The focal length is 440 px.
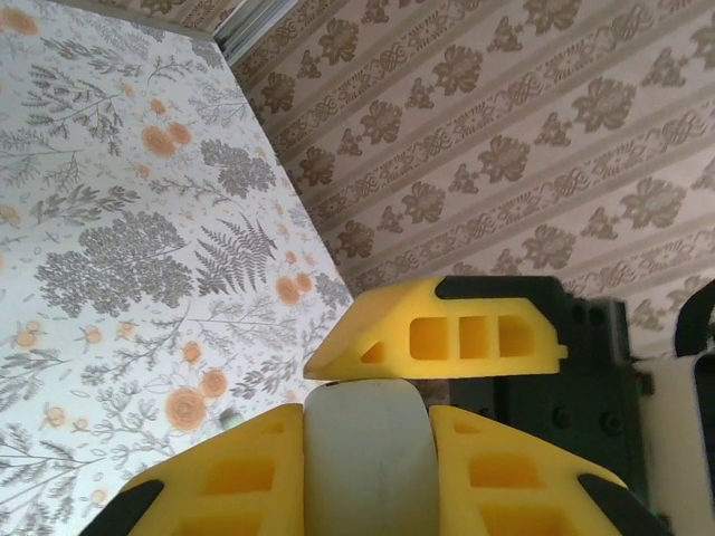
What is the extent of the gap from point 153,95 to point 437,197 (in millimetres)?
410

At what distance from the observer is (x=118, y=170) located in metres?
0.449

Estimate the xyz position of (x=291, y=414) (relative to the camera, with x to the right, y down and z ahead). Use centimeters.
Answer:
(-1.4, 2.9, 8.6)

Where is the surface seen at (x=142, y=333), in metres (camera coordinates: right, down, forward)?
(-0.202, 0.060, 0.400)

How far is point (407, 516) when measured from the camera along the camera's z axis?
0.071 metres

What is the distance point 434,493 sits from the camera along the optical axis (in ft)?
0.237

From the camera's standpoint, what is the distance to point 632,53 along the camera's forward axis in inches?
20.56

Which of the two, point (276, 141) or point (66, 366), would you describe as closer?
point (66, 366)

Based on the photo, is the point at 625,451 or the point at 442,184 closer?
the point at 625,451

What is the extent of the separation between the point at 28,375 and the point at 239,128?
1.438ft

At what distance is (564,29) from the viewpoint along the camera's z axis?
1.786ft

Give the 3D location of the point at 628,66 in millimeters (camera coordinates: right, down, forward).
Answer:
(327, -248, 527)

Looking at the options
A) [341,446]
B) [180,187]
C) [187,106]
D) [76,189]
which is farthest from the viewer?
[187,106]

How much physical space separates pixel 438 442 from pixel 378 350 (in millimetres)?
33

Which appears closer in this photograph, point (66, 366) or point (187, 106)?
point (66, 366)

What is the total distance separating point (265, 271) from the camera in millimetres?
565

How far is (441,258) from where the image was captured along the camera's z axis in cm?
69.0

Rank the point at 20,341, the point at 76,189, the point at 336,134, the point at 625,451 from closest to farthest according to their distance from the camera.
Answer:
the point at 625,451 < the point at 20,341 < the point at 76,189 < the point at 336,134

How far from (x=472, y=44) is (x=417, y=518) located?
0.644 metres

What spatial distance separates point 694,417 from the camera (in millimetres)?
111

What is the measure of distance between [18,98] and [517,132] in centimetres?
56.8

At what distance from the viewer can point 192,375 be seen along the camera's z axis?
0.423 metres

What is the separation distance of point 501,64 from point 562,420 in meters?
0.570
